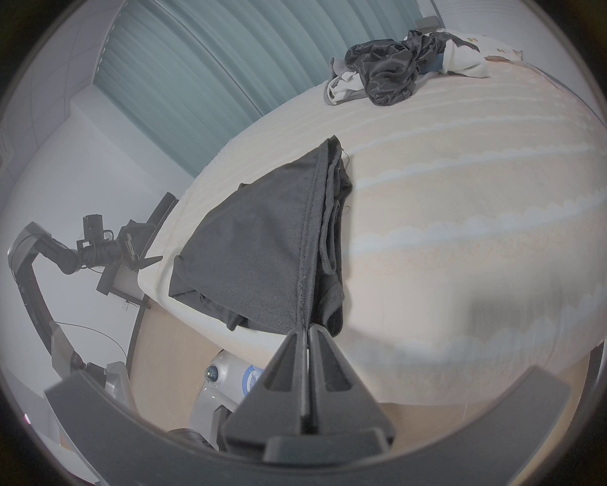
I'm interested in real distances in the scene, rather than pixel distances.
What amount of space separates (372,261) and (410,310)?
43mm

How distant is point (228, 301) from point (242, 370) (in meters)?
0.268

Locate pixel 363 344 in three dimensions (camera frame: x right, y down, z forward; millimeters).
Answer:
(38, 63, 89)

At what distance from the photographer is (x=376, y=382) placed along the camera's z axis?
0.246 ft

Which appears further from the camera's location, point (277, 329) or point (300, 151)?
point (300, 151)

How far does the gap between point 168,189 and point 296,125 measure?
2.482 m

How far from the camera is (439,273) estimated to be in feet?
0.275

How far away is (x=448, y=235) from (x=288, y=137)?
41.4 cm

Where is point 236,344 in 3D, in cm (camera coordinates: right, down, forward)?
(-7.2, 10.8, 15.2)

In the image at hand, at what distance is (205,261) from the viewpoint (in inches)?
7.31

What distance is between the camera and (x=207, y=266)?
17.8cm

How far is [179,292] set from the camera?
0.225m

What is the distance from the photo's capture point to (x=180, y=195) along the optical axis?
203.8 centimetres

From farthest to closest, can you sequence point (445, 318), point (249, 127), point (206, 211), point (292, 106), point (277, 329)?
point (249, 127) > point (292, 106) > point (206, 211) > point (277, 329) > point (445, 318)

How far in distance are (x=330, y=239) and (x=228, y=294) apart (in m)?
0.103

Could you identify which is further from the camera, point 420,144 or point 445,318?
point 420,144

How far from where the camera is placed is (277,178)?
19.0cm

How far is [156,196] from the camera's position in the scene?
195.1 cm

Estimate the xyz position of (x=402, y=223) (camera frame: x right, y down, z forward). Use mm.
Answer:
(77, -15, 114)

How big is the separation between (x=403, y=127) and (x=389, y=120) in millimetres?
37

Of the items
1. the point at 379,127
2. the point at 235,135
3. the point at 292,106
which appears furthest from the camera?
the point at 235,135

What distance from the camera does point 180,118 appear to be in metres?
1.367
